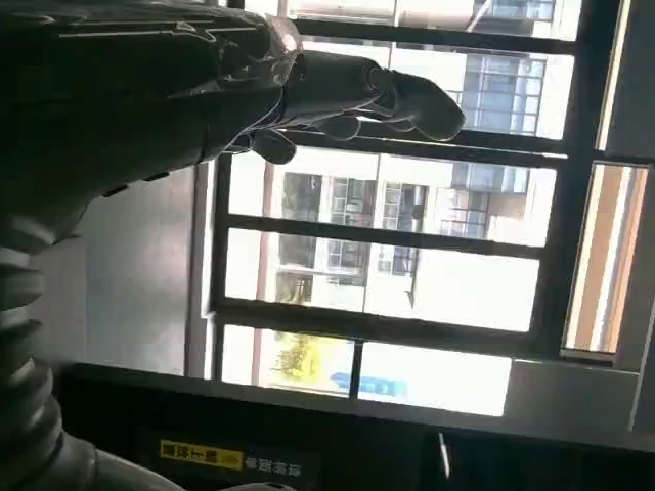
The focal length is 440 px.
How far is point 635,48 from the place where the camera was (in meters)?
2.247

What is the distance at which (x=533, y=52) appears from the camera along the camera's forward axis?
2470mm

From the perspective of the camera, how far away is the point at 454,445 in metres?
0.454

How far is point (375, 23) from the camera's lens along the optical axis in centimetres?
267.6

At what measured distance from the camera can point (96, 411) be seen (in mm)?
523

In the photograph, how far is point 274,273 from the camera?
2.938 m

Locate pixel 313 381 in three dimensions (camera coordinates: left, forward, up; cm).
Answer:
(9.0, 291.5, -90.1)

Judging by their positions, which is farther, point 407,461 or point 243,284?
point 243,284

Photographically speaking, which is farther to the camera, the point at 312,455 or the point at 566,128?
the point at 566,128

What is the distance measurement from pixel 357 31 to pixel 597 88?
1424 mm

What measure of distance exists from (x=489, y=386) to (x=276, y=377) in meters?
1.372

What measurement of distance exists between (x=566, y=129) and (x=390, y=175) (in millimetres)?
1031

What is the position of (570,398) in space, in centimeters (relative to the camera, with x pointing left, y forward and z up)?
(-139.9, 244.9, -88.2)

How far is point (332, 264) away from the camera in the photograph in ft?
9.353

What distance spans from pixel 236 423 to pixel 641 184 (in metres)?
2.641

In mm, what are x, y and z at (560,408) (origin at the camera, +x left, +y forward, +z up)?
(-1351, 2471, -948)

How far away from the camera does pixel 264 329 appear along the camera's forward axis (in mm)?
2953

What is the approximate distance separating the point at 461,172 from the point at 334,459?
238.0 centimetres

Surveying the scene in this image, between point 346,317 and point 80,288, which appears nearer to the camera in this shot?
point 80,288

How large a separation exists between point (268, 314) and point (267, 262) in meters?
0.347

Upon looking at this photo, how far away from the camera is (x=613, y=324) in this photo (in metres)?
2.439
